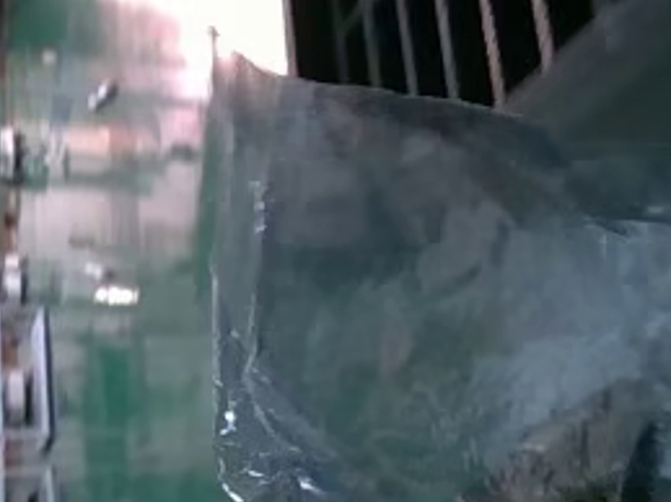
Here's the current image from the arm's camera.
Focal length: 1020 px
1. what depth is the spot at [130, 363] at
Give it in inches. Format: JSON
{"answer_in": 189.9}
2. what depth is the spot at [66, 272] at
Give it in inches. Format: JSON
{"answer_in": 241.5}
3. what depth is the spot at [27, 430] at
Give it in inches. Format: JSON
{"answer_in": 250.1}
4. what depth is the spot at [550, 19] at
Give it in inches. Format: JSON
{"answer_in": 18.9}
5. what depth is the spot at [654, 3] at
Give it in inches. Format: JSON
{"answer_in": 14.9}
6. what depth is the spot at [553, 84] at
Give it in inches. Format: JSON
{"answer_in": 16.9}
